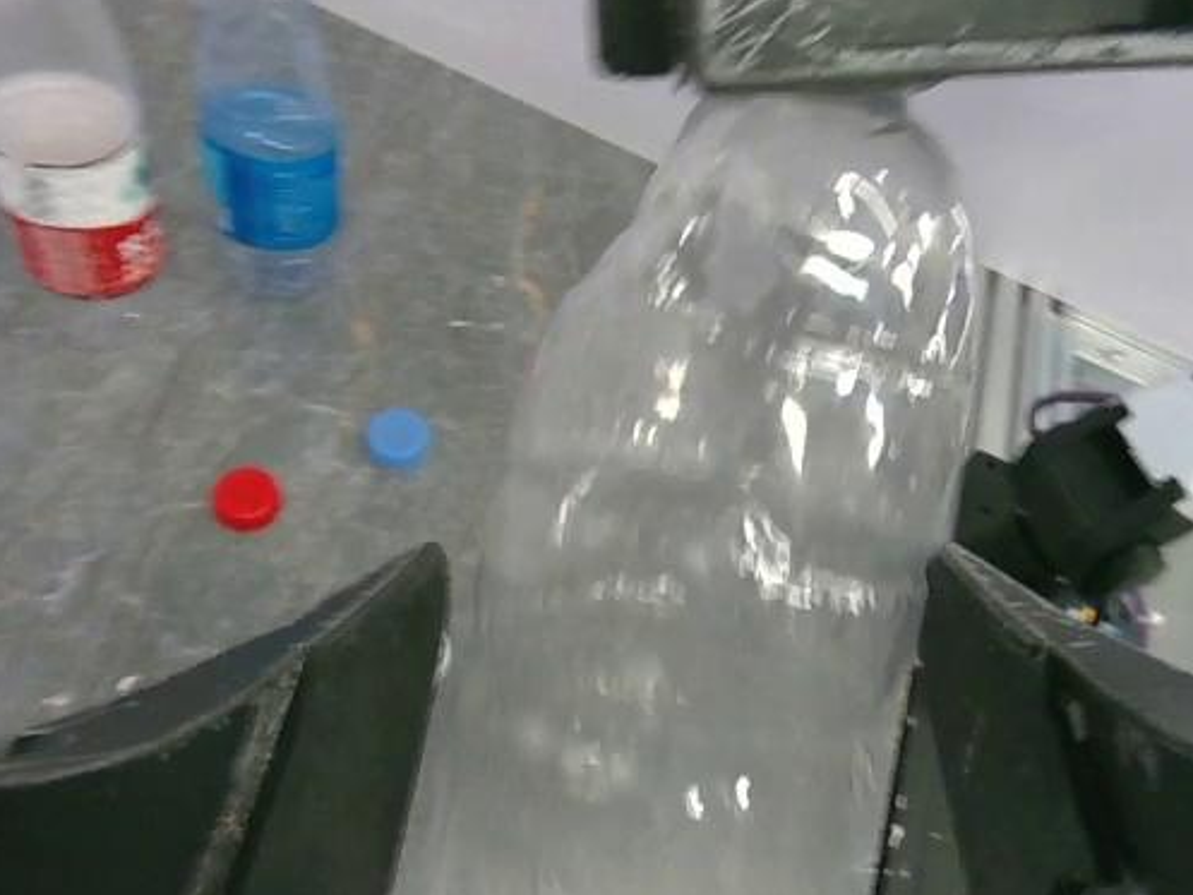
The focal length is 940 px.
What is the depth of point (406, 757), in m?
0.13
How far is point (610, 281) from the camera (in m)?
0.12
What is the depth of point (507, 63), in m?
0.76
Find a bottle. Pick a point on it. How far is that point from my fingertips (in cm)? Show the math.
Where the fingertips would meet: pixel (680, 567), depth ~ 14.9 cm
Bottle: pixel (270, 123), depth ~ 45.0 cm
Forward = object depth - fingertip depth = 45.0 - 14.9 = 30.1 cm
Right of the fingertips ~ -20.1 cm
Down from the fingertips ~ -17.6 cm
Distance = sqrt(forward**2 + right**2 + down**2) = sqrt(30.1**2 + (-20.1)**2 + (-17.6)**2) = 40.2 cm
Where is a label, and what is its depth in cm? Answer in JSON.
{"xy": [274, 205], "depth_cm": 48.1}
